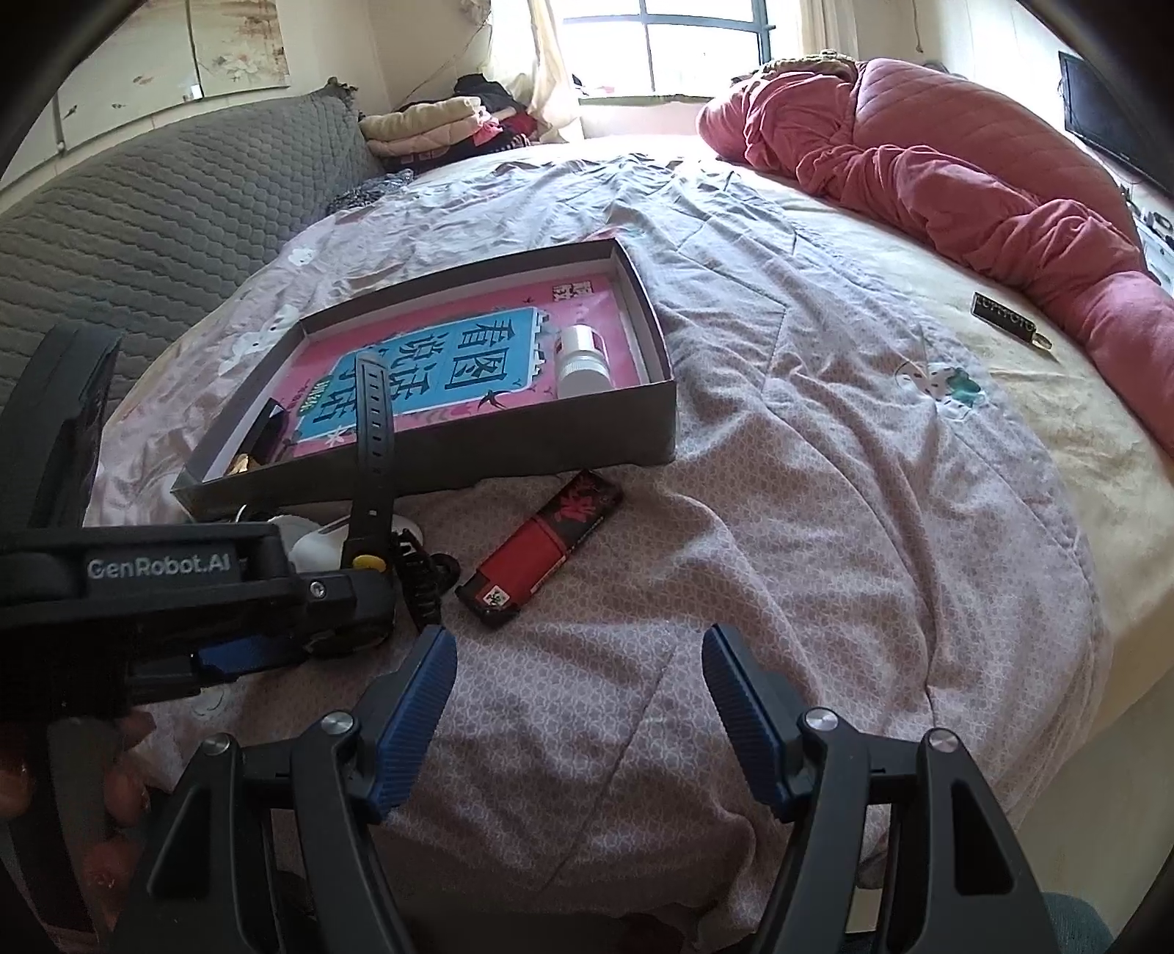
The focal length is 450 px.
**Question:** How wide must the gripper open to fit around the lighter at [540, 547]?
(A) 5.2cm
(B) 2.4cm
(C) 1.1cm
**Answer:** B

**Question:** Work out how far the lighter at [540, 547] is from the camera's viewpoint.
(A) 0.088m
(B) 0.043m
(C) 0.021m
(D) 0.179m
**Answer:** D

